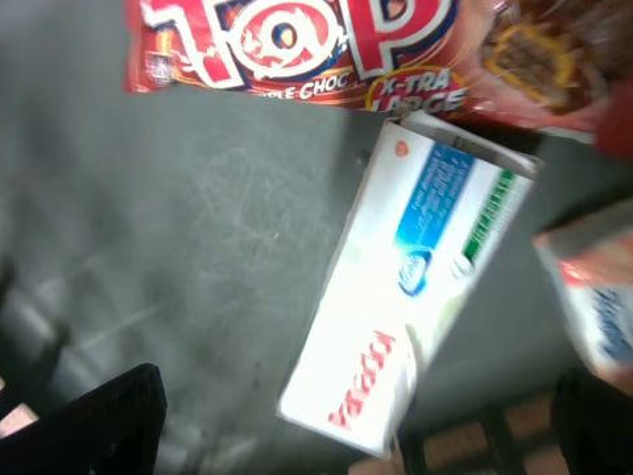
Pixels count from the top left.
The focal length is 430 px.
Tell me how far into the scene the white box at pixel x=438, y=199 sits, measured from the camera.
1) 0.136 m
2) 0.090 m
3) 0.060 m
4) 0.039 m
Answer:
1)
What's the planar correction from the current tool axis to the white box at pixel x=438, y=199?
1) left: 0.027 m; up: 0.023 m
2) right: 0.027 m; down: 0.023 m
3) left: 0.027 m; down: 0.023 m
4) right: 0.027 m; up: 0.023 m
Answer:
4)
